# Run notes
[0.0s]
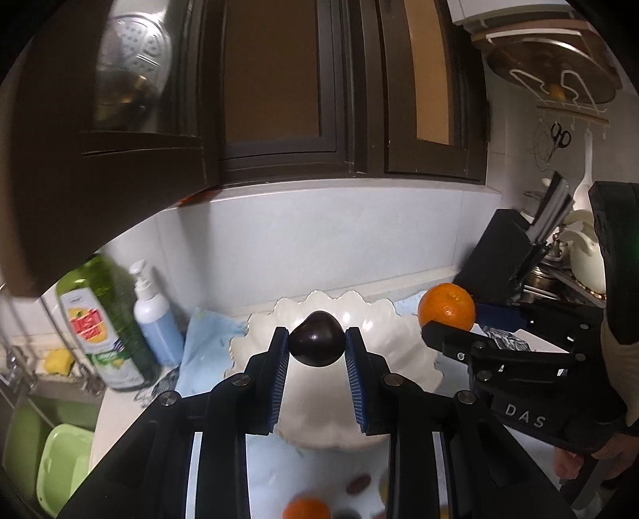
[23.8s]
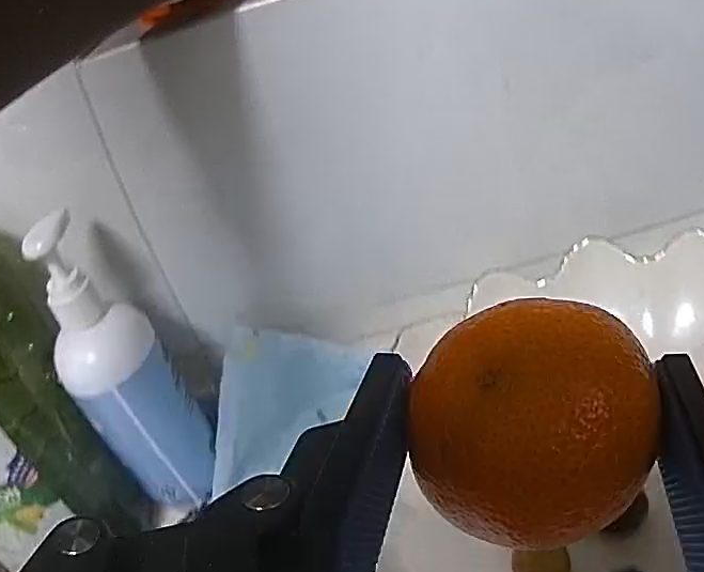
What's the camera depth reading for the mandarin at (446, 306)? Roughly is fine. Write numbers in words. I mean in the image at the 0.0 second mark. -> fourteen centimetres
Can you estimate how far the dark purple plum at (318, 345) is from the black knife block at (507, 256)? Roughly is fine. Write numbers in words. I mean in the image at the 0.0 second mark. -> forty-three centimetres
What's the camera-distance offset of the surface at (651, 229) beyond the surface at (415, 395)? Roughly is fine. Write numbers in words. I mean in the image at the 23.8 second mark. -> twenty-six centimetres
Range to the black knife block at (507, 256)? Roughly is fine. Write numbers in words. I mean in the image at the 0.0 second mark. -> thirty-five centimetres
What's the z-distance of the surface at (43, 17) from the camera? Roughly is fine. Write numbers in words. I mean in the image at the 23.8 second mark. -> sixteen centimetres
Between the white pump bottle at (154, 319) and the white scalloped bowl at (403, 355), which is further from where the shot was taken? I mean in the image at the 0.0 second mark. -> the white scalloped bowl
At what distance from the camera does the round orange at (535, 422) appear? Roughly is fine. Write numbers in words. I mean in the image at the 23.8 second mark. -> ten centimetres
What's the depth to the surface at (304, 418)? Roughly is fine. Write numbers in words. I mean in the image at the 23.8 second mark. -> thirty-nine centimetres
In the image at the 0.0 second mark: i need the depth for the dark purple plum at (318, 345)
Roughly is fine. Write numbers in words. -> eleven centimetres
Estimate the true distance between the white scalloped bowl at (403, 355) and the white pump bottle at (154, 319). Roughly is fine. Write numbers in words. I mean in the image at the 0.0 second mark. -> thirty-seven centimetres
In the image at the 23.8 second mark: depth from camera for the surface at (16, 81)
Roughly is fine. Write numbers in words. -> fifteen centimetres
